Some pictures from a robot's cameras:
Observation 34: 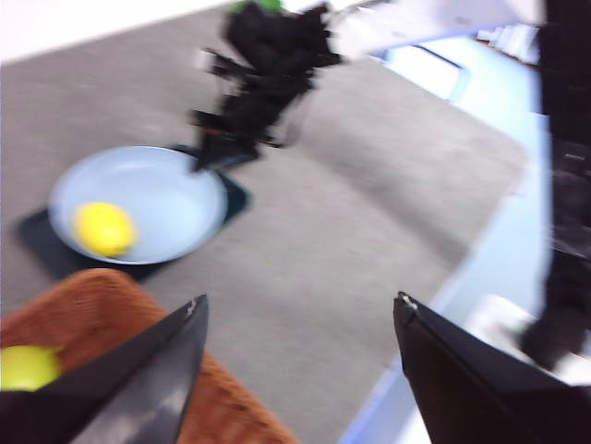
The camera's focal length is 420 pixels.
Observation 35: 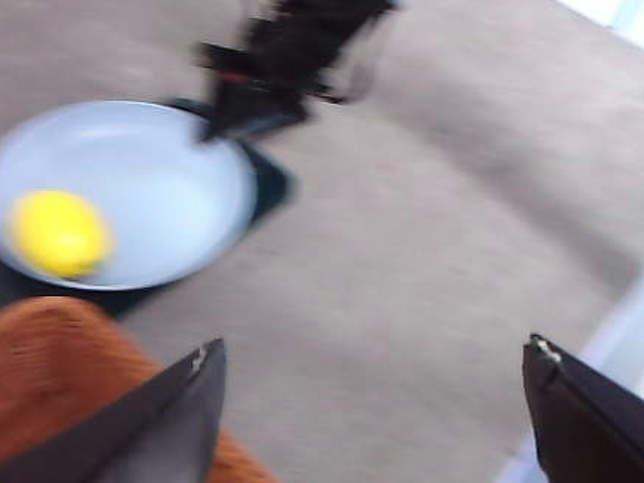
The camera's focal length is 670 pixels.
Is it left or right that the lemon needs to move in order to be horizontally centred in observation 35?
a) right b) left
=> a)
